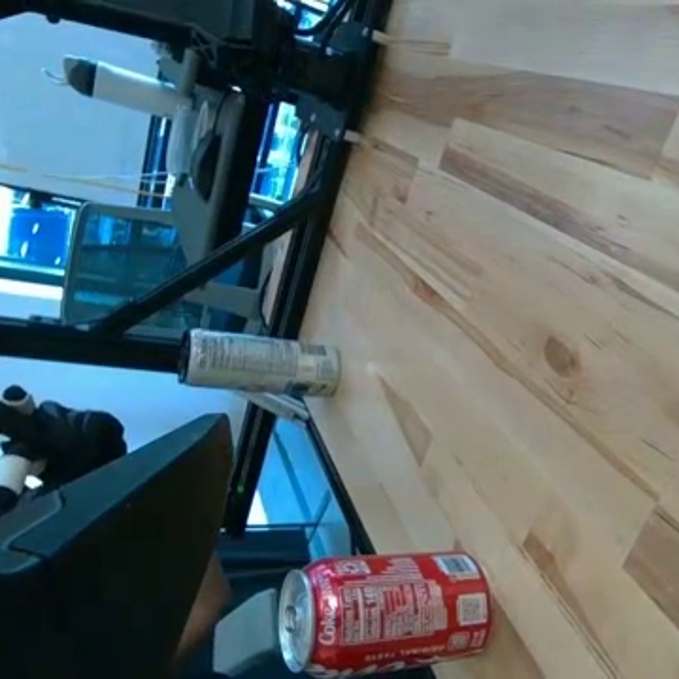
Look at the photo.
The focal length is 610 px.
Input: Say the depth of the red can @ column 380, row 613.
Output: ~34.6 cm
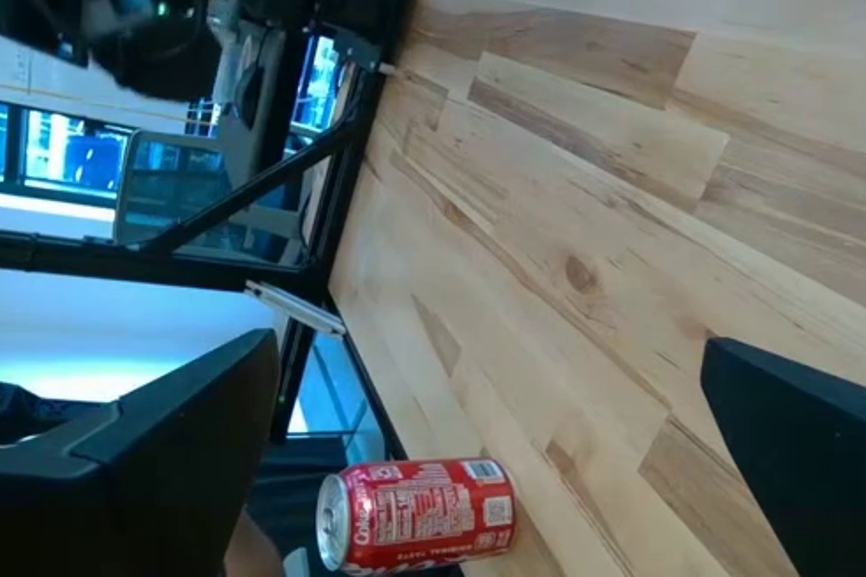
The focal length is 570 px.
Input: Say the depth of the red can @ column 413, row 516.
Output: ~34.7 cm
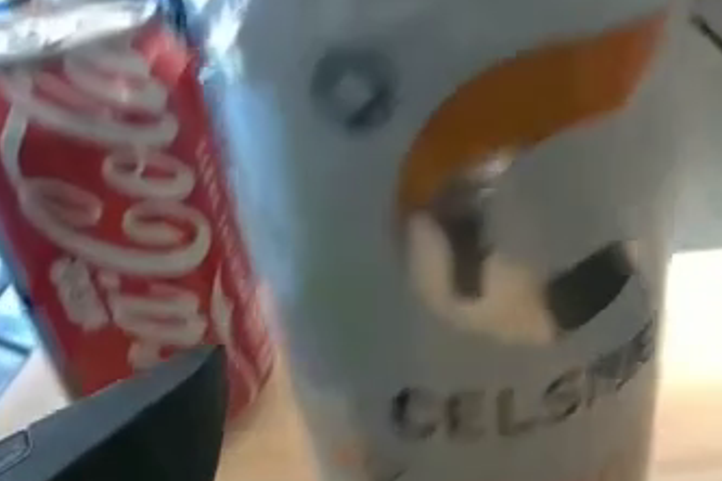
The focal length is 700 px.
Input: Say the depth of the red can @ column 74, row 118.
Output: ~15.7 cm
